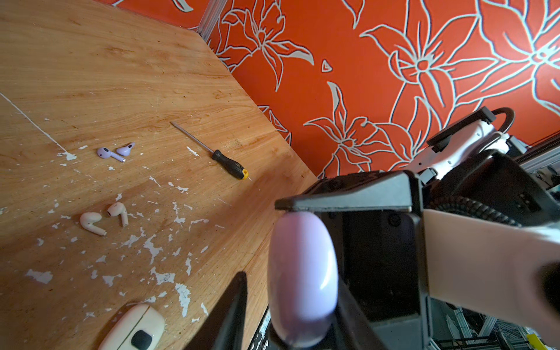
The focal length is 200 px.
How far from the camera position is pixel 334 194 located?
3.85 inches

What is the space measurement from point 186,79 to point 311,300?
0.596m

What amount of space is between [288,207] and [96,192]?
0.304m

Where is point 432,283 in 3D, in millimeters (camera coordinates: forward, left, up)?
(121, -91, -66)

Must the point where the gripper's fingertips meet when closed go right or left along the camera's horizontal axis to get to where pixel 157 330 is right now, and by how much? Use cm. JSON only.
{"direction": "left", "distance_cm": 13.5}

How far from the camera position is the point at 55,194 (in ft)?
0.759

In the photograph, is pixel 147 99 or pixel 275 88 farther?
pixel 275 88

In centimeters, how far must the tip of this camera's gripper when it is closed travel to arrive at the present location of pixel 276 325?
2.4

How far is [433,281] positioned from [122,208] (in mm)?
336

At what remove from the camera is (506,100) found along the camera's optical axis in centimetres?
53.9

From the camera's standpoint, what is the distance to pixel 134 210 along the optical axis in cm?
27.7

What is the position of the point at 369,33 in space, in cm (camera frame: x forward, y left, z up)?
(60.2, -25.9, 38.7)

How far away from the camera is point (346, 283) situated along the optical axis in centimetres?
14.4

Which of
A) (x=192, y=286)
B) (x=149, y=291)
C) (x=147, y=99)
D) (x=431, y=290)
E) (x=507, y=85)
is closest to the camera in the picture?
(x=431, y=290)

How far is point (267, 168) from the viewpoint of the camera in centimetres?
55.5

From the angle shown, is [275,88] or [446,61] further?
[275,88]

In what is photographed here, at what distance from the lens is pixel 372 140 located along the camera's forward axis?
2.294 ft

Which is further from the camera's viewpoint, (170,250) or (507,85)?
(507,85)

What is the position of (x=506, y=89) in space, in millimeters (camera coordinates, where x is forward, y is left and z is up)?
(531, -602, 200)

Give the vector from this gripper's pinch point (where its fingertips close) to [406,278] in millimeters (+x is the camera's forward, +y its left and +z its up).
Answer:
(23, -73, -11)

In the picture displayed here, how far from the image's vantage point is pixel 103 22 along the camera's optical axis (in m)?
0.435

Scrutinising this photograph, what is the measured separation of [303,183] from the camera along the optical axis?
64.5 cm

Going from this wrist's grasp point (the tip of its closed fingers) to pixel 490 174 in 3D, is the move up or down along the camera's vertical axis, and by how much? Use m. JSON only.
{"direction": "up", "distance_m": 0.046}

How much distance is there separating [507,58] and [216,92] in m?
0.796

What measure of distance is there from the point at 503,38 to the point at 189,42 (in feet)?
2.936

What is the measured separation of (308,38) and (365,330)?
76.3 centimetres

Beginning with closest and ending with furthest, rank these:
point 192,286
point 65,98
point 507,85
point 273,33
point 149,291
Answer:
point 149,291
point 192,286
point 65,98
point 507,85
point 273,33
